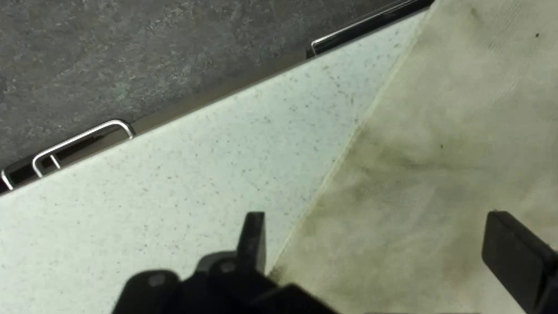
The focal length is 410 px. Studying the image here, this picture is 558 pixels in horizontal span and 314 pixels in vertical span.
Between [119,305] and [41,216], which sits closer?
[119,305]

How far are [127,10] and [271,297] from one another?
1.198 meters

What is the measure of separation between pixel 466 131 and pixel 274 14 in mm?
930

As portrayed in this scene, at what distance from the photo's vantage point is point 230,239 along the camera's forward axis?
28.6cm

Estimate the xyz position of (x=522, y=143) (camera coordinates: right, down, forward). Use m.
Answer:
(0.153, -0.008, 0.250)

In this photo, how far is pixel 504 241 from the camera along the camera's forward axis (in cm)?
13.9

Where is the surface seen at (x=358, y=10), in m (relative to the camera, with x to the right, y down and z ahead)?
(0.210, -0.382, 1.073)

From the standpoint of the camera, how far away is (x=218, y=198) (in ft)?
0.908

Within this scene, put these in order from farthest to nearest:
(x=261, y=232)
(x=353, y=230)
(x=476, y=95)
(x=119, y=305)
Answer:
(x=353, y=230) > (x=476, y=95) > (x=261, y=232) > (x=119, y=305)

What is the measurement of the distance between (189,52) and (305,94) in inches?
38.33

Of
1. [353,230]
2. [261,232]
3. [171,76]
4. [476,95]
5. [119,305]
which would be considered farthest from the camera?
[171,76]

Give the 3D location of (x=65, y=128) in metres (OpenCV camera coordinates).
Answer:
(-0.650, -0.084, 1.268)

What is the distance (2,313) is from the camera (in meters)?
0.317

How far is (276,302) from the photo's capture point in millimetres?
92

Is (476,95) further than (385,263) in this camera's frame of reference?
No

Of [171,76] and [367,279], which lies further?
[171,76]

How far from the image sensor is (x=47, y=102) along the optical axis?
1243 millimetres

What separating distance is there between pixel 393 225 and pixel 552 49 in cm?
14.2

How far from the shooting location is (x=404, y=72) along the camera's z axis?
0.243m

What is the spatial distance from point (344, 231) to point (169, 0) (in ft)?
3.341

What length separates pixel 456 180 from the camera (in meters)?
0.261

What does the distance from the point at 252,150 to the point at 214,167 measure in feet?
0.092

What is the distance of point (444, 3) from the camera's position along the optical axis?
0.759 feet
